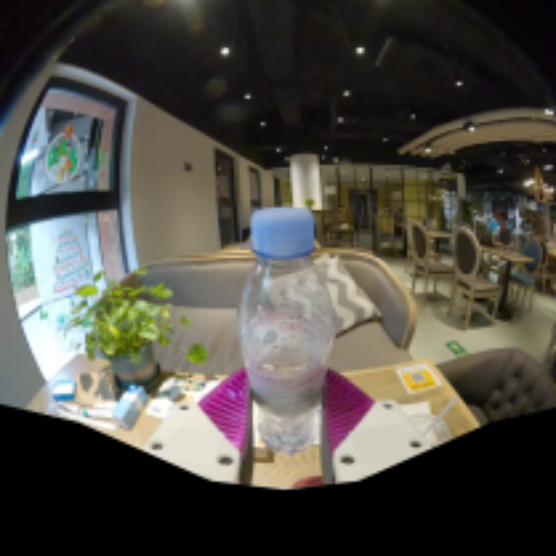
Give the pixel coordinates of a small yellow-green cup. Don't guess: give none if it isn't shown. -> none
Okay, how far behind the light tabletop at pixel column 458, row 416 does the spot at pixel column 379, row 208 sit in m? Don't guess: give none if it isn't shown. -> 5.23
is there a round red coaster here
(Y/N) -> N
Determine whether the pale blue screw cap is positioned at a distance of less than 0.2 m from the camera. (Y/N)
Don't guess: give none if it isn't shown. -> Y
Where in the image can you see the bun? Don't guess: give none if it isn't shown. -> none
